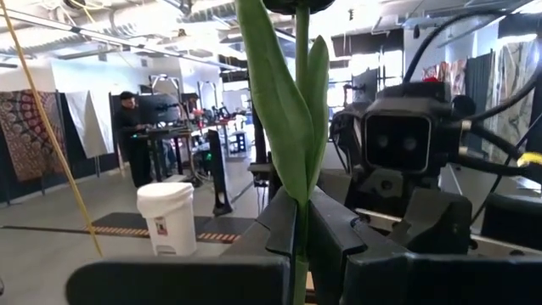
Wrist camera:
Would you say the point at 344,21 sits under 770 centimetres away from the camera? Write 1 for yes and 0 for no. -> 1
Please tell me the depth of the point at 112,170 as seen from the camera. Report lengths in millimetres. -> about 5452 millimetres
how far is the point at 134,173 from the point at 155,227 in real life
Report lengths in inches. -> about 91 inches
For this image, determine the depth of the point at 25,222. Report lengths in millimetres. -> about 3408 millimetres
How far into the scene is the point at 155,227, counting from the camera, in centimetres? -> about 226 centimetres
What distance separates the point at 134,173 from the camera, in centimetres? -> about 424 centimetres
